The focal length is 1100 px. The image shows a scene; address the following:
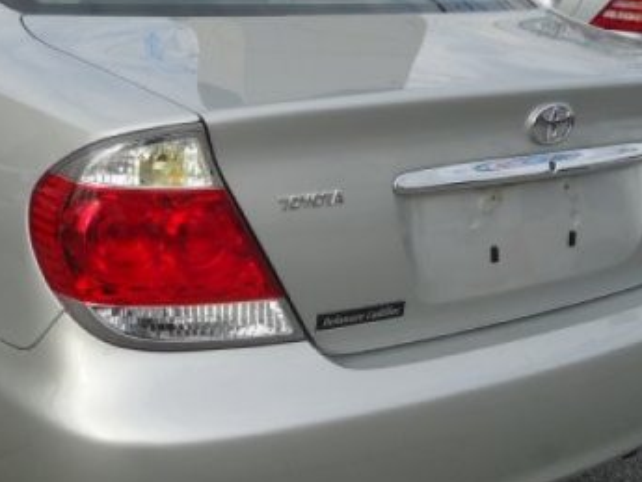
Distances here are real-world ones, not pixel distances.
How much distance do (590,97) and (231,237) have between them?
83cm

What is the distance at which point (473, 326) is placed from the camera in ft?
6.89

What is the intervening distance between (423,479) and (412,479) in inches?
1.1

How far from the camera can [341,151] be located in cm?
186

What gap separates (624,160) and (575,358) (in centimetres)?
41

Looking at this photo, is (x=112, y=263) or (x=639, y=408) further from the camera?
(x=639, y=408)

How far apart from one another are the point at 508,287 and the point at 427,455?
0.37 meters

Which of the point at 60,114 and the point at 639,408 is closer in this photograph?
the point at 60,114

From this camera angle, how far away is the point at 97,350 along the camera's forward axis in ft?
5.69

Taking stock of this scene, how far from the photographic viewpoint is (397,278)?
1.95 m

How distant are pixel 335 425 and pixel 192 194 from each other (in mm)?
445

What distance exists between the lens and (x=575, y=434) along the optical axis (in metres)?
2.23

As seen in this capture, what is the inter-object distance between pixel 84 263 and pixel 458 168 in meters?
0.69

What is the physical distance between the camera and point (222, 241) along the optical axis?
1770mm

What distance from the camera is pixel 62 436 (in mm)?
1720

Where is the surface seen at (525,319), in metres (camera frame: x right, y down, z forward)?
(0.39, 0.15, 2.18)

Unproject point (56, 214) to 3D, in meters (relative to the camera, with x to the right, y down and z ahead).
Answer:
(-0.42, -0.04, 1.74)

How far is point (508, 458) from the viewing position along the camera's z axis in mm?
2117

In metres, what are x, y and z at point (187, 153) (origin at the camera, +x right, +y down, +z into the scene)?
(-0.21, -0.14, 1.74)

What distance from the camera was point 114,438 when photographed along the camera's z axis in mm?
1692
